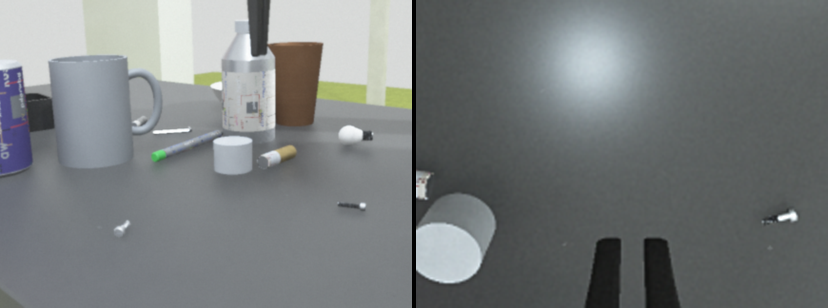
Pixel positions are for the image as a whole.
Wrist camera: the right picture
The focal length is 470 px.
- Euclidean distance the cylinder at (x=452, y=239) to the spot at (x=675, y=88): 136 millimetres
- the cylinder at (x=452, y=239) observed depth: 242 millimetres
- depth reading for the spot at (x=696, y=166): 255 millimetres
- camera proximity the spot at (x=504, y=260) vs the spot at (x=581, y=6): the spot at (x=581, y=6)
- estimated depth of the spot at (x=727, y=47): 227 millimetres
- est. distance the spot at (x=504, y=260) to the spot at (x=696, y=166): 127 millimetres
- depth to the spot at (x=424, y=172): 252 millimetres
